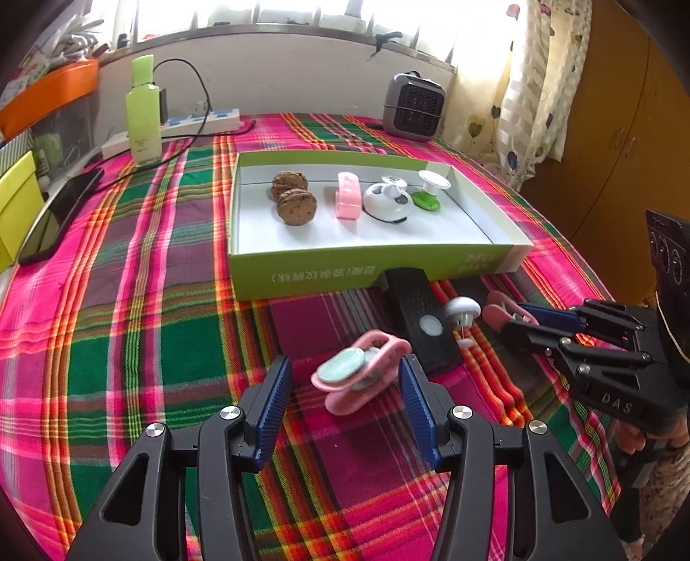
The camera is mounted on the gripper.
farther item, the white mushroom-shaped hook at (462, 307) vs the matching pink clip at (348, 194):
matching pink clip
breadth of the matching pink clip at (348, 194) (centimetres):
2.1
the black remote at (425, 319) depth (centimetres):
13.5
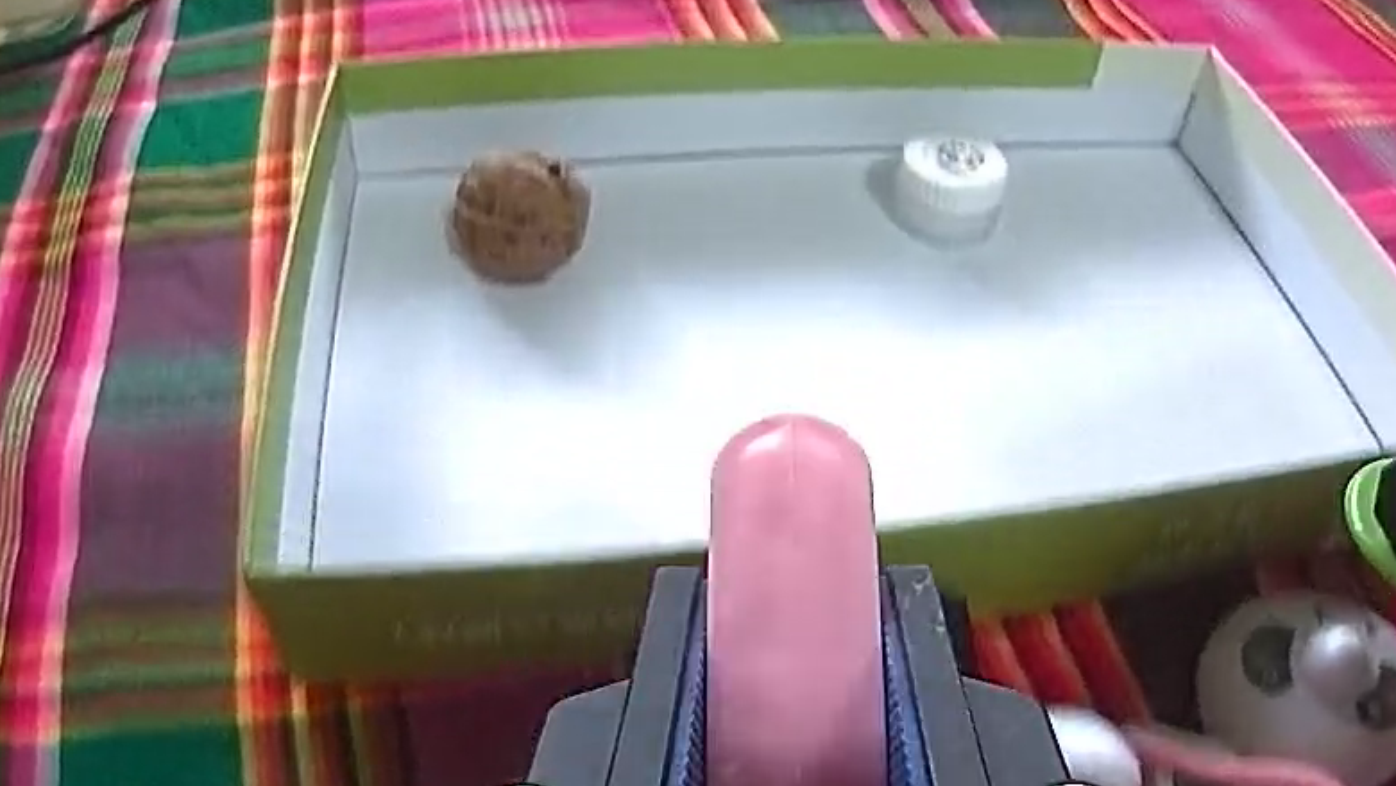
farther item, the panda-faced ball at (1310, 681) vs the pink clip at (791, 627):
panda-faced ball
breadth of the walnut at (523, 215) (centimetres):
3.1
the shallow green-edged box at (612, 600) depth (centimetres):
16.6
